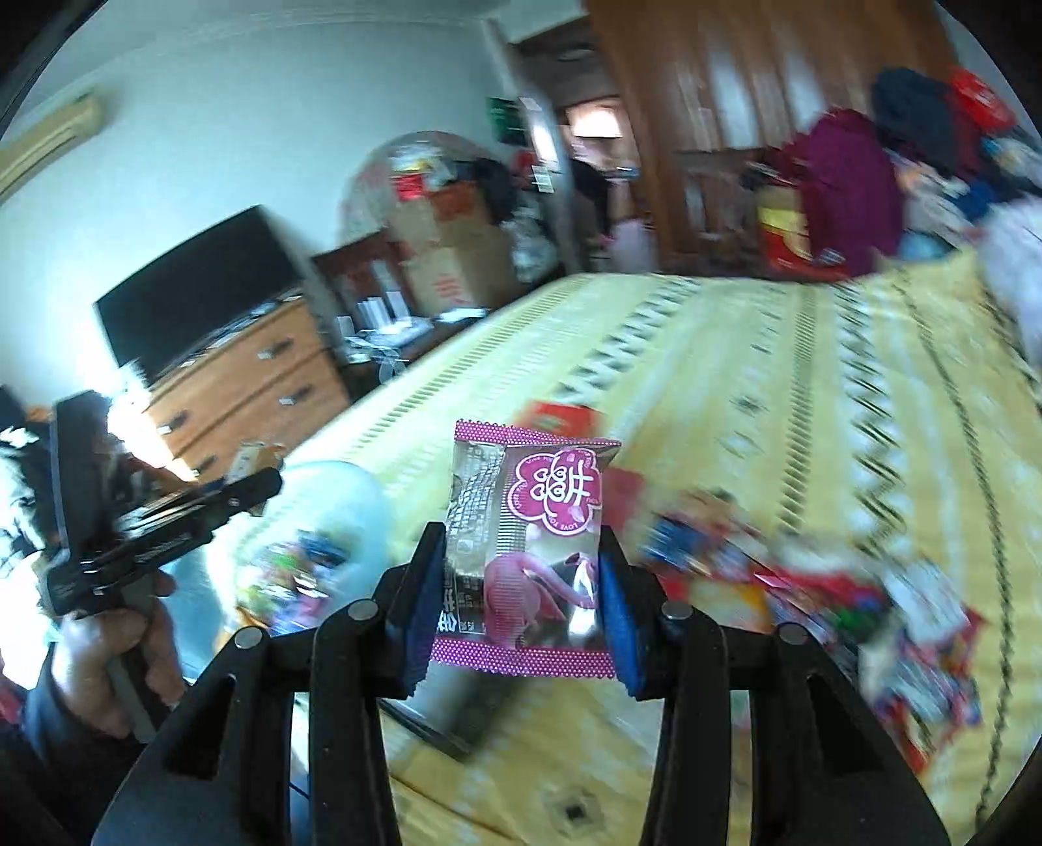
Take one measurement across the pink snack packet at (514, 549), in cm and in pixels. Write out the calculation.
Actual size: about 4.3 cm
Edge pixels: (447, 543), (596, 558)
Size in pixels = sqrt((596 - 447)^2 + (558 - 543)^2) = 150 px
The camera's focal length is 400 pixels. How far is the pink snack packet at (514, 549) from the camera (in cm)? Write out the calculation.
Depth = focal length * actual size / size in pixels = 400 * 4.3 / 150 = 11.5 cm
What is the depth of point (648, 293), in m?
1.050
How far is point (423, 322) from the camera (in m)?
1.694
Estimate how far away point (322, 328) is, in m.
1.466
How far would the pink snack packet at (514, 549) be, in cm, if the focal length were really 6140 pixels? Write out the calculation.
Depth = focal length * actual size / size in pixels = 6140 * 4.3 / 150 = 176.0 cm
